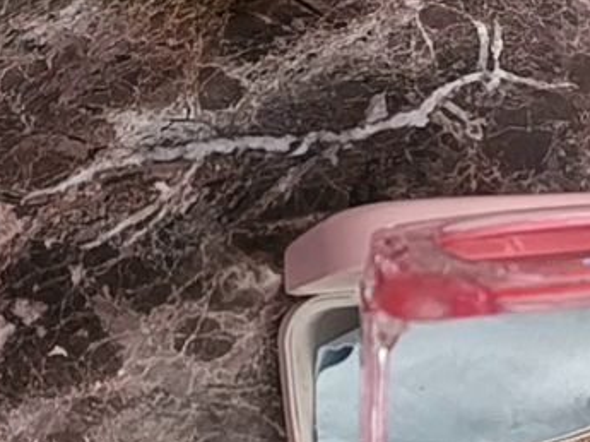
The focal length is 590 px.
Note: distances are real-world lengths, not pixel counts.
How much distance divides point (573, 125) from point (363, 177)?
0.356 feet

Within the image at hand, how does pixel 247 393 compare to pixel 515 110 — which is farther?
pixel 515 110

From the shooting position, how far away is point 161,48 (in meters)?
0.20

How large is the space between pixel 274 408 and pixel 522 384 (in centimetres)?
9.7

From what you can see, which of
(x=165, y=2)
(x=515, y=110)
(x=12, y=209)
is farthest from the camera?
(x=515, y=110)

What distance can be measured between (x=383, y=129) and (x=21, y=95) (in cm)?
13.0

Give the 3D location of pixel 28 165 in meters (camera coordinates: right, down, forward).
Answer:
(-0.088, -0.018, 0.180)

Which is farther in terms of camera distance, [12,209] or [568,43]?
[568,43]

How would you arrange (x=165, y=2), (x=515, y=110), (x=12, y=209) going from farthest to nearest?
(x=515, y=110)
(x=165, y=2)
(x=12, y=209)

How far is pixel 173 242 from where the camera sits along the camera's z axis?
190 millimetres

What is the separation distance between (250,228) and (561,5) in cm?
18.6

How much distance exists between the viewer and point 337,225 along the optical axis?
129 millimetres

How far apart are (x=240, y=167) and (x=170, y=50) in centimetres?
4.8

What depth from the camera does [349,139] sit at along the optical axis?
0.691ft

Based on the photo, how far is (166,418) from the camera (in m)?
0.18

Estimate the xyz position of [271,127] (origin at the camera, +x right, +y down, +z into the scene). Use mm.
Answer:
(-9, -32, 203)

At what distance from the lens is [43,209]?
0.589 ft

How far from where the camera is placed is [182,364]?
18.5cm

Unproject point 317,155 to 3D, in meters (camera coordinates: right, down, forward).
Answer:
(0.008, -0.023, 0.207)

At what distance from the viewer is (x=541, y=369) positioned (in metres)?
0.21

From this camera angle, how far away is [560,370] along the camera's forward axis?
0.21m

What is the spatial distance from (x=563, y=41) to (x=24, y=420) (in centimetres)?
27.0
